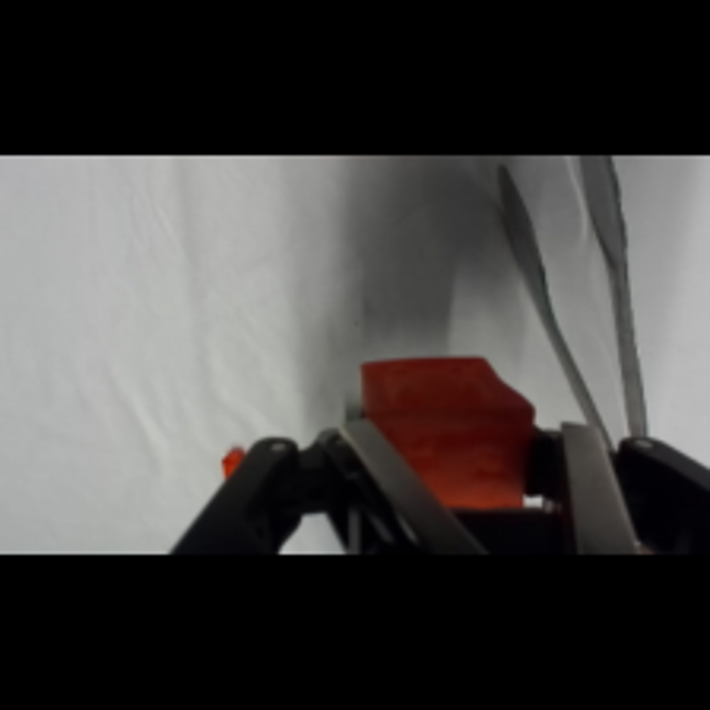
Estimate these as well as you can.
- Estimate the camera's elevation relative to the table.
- 27.1 cm
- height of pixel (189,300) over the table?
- 0.0 cm
